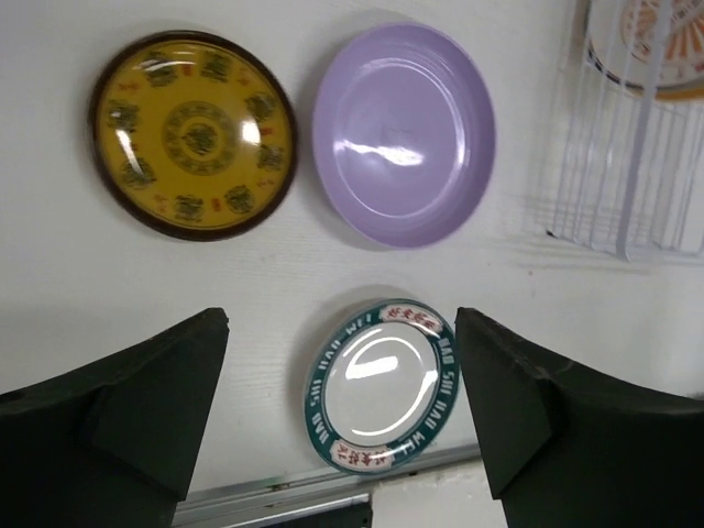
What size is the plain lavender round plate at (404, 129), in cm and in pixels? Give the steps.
Real size ≈ 19.6 cm
Edge pixels: (404, 23), (404, 248)
Size in pixels = 248 − 23 = 225 px
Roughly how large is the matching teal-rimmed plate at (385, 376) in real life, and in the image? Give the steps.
Real size ≈ 17.8 cm
Edge pixels: (337, 468), (428, 307)
Size in pixels = √((428 − 337)² + (468 − 307)²) = 185 px
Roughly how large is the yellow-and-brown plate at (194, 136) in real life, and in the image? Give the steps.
Real size ≈ 14.8 cm
Edge pixels: (193, 32), (193, 239)
Size in pixels = 239 − 32 = 207 px
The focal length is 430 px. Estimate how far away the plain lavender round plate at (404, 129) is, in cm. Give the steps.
Distance from the camera = focal length × real size ÷ size in pixels = 430 × 19.6 ÷ 225 = 37.5 cm
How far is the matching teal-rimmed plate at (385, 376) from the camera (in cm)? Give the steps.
Distance from the camera = focal length × real size ÷ size in pixels = 430 × 17.8 ÷ 185 = 41.4 cm
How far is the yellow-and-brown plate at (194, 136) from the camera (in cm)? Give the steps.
Distance from the camera = focal length × real size ÷ size in pixels = 430 × 14.8 ÷ 207 = 30.7 cm
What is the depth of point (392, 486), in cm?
47.3
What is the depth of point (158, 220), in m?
0.313
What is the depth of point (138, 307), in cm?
32.9
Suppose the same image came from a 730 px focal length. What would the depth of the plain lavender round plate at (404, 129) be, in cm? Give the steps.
Distance from the camera = focal length × real size ÷ size in pixels = 730 × 19.6 ÷ 225 = 63.6 cm
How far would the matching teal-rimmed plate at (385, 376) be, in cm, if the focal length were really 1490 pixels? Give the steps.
Distance from the camera = focal length × real size ÷ size in pixels = 1490 × 17.8 ÷ 185 = 143.4 cm
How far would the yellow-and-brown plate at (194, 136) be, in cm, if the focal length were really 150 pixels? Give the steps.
Distance from the camera = focal length × real size ÷ size in pixels = 150 × 14.8 ÷ 207 = 10.7 cm
